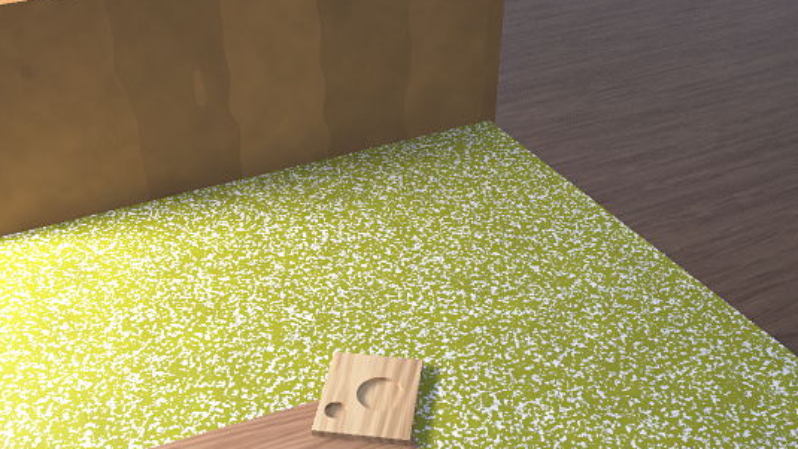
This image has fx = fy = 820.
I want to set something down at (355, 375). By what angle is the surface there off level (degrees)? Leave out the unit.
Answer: 1
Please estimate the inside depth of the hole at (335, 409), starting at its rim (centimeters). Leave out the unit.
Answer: 0.6
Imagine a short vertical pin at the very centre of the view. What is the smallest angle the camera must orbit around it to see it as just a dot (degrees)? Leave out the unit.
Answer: 57
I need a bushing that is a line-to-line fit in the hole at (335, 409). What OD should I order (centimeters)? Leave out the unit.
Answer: 2.4
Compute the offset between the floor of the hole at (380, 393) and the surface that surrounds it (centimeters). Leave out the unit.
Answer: 0.5
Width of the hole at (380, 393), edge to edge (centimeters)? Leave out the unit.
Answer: 5.0
